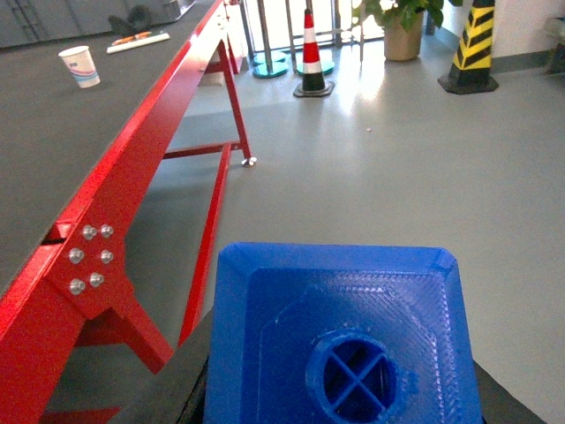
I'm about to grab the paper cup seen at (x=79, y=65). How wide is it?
6.5 centimeters.

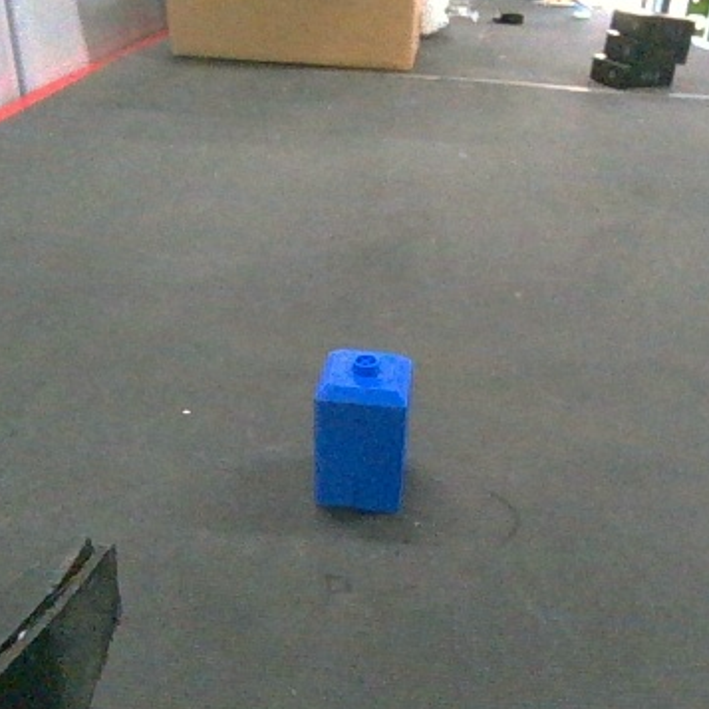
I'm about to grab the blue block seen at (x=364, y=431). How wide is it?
4.5 centimeters.

